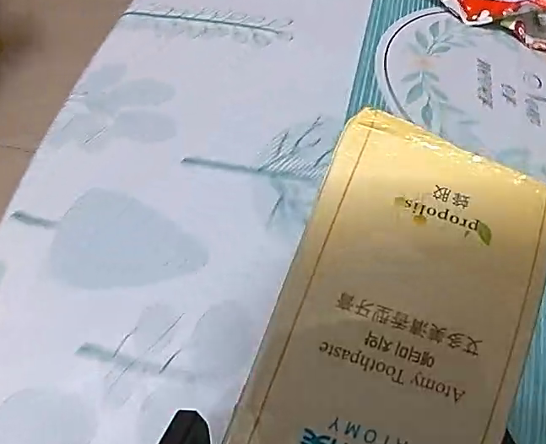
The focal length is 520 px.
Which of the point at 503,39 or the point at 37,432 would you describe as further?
the point at 503,39

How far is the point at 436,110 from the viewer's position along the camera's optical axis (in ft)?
1.067

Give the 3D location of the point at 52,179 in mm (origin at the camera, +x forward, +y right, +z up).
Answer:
(285, -129, 28)

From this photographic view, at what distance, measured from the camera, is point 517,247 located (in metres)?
0.091

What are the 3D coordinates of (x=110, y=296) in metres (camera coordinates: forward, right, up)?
(0.250, -0.081, -0.035)

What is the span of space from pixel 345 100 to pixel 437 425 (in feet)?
0.877

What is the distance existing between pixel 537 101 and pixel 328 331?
32.8 cm

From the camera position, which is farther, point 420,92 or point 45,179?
point 420,92

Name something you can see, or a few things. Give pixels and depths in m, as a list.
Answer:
- toothpaste box [383,394]: 0.085 m

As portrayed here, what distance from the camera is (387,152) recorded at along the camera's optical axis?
0.099 metres

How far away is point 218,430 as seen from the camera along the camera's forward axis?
21.8 cm

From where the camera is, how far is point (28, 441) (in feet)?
0.689

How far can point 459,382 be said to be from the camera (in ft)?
0.275

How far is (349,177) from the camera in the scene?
9.9 centimetres

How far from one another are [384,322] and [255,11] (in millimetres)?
334

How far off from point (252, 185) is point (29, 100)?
1.158 meters

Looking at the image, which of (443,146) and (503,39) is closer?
(443,146)

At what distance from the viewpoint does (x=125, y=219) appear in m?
0.273
